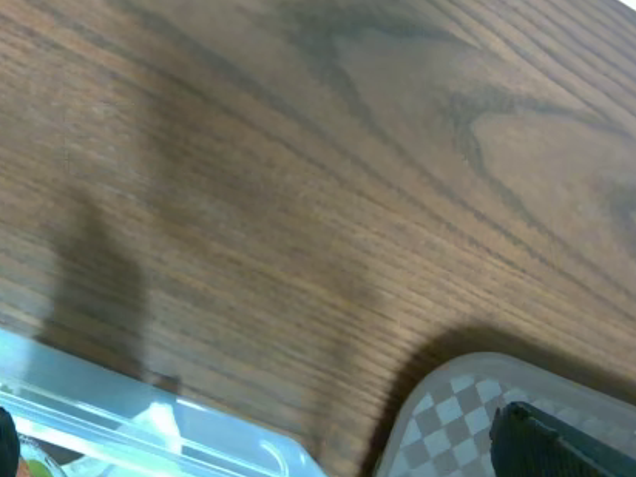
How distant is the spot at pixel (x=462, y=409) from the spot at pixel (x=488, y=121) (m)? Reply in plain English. About 0.153 metres apart.
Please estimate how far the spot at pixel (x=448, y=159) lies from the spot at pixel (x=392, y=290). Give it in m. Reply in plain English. Just about 0.075 metres.
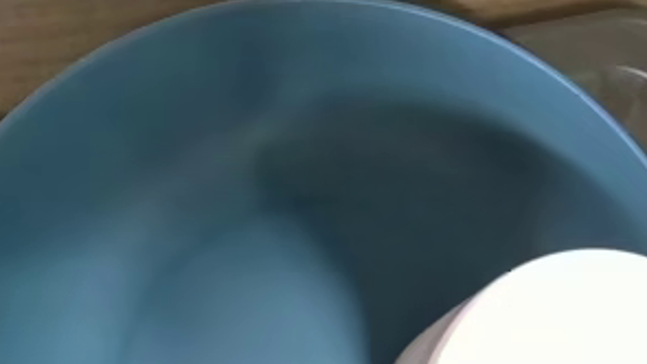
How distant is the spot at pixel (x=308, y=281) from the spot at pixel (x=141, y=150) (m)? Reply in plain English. About 0.060 metres apart.
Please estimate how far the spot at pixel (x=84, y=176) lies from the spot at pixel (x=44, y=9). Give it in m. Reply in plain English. Just about 0.070 metres.
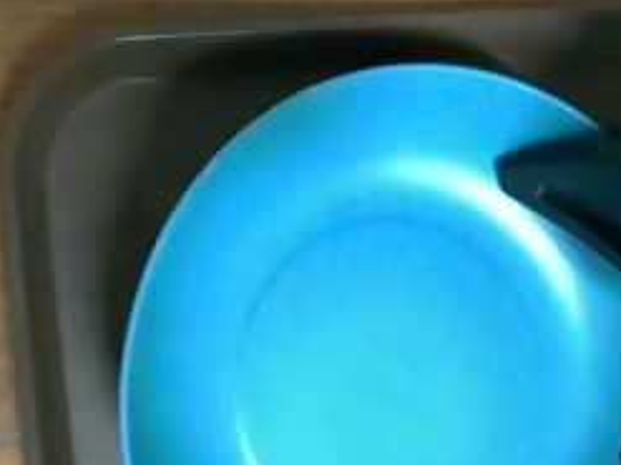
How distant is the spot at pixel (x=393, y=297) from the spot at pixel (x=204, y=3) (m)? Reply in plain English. About 0.126 metres apart.
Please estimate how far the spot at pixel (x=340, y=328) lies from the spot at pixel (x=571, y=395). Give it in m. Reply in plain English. Just about 0.089 metres.
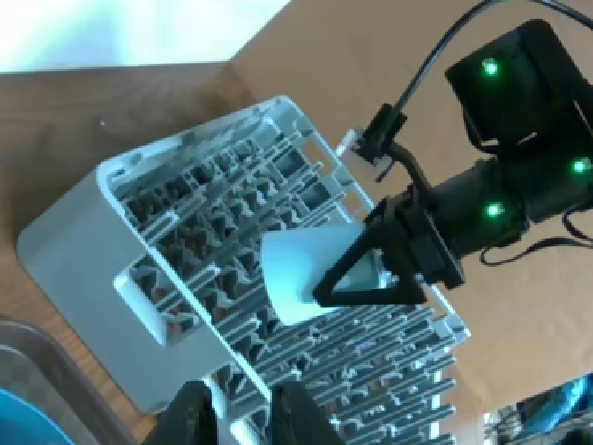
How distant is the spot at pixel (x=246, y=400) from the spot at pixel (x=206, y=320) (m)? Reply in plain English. About 0.069 metres apart.
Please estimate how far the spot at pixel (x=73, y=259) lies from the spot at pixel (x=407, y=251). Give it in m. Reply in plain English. Just about 0.237 metres.
